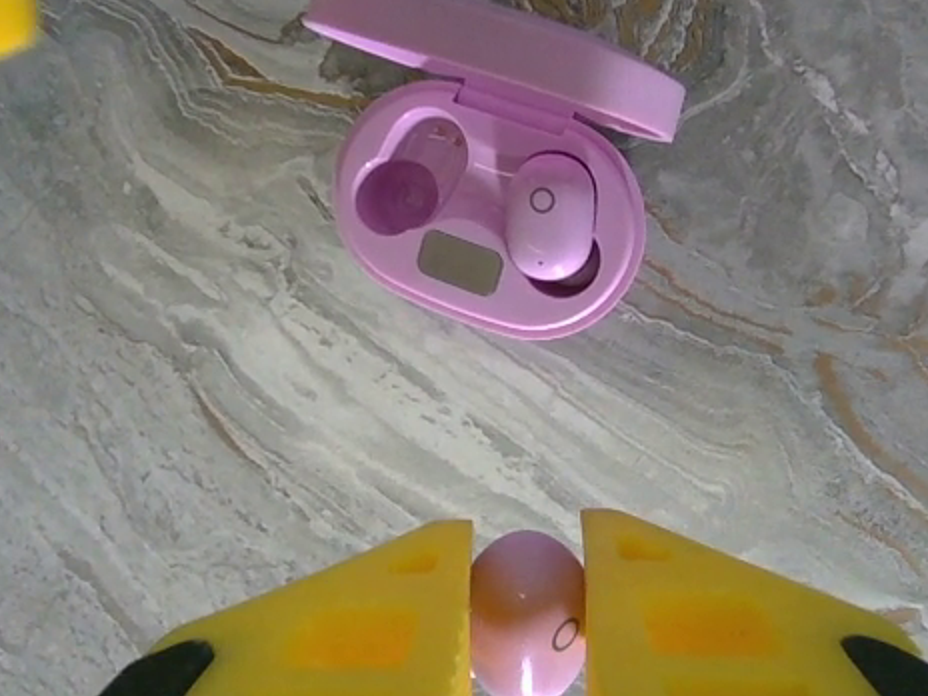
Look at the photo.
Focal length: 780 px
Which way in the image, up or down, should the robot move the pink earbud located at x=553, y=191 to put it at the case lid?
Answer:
up
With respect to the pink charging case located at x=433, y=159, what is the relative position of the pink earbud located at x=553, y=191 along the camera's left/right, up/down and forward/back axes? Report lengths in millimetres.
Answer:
right: 21; down: 7; back: 13
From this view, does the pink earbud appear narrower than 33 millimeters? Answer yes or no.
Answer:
yes
